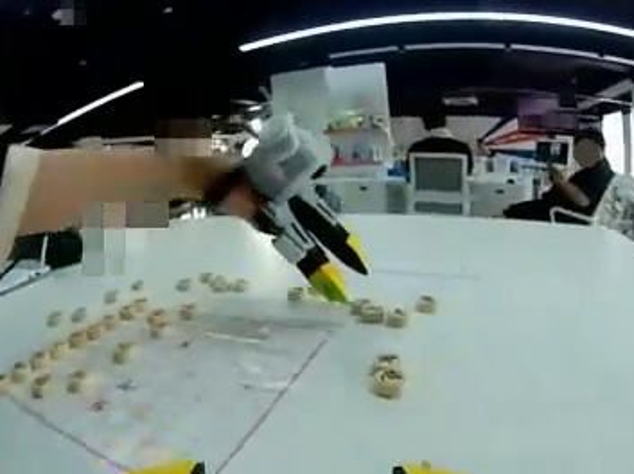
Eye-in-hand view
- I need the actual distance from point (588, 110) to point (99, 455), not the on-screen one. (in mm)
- 6753 millimeters
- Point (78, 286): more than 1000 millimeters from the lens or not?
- no
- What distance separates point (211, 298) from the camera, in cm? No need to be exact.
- 51 centimeters
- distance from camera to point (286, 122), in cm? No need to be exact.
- 35 centimeters
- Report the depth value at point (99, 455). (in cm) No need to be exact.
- 20 centimeters
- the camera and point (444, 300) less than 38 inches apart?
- yes
